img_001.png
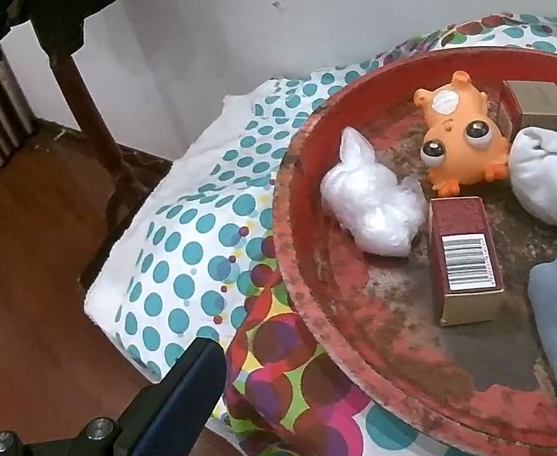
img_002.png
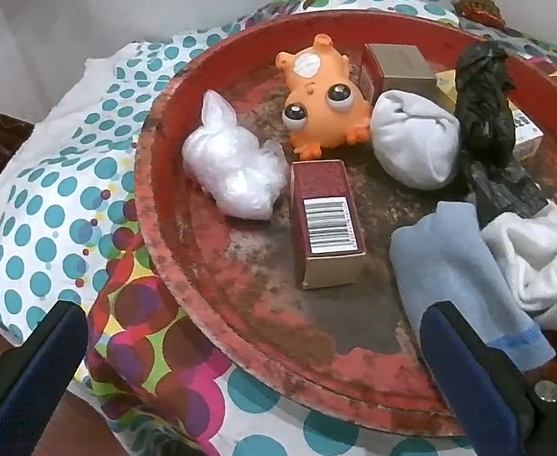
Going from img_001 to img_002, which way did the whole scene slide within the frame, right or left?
left
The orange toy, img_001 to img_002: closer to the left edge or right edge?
left edge
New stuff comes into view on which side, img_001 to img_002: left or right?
right
